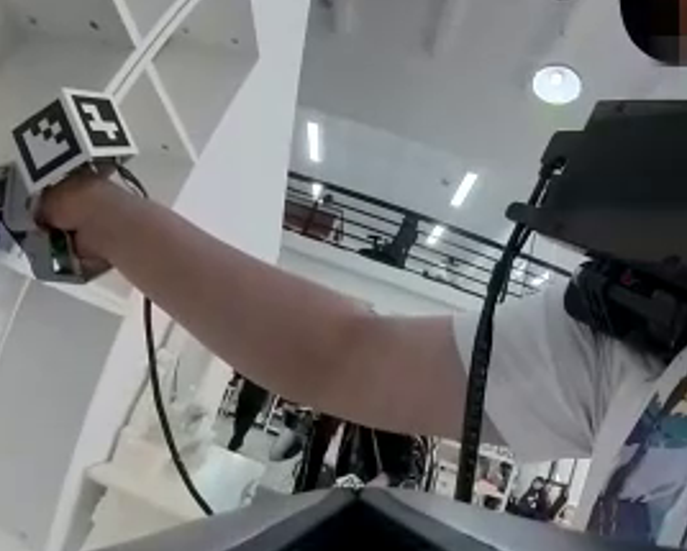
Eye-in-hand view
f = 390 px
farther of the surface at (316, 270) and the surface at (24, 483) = the surface at (316, 270)
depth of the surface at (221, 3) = 0.7 m
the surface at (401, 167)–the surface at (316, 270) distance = 2.2 m
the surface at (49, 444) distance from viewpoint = 0.6 m
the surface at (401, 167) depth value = 5.7 m
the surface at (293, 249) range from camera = 4.9 m
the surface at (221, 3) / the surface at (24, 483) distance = 1.0 m
